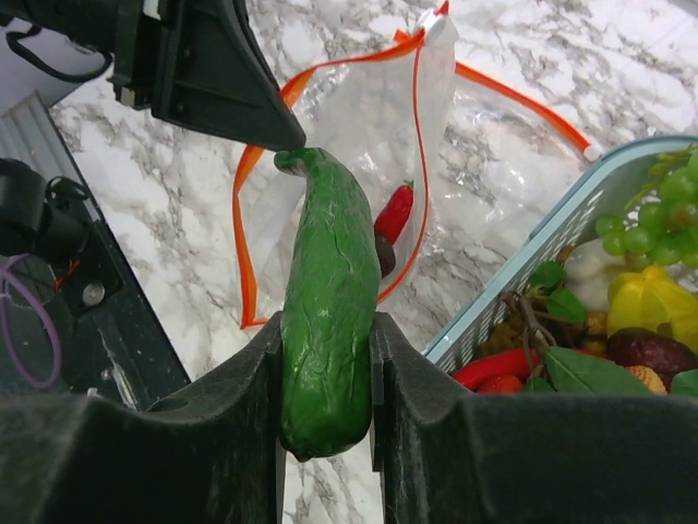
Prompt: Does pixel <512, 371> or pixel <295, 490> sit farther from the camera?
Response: Pixel <295, 490> is deeper.

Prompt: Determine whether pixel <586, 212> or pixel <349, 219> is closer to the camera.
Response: Pixel <349, 219>, by the look of it.

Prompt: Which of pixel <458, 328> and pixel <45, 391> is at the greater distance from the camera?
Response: That would be pixel <45, 391>.

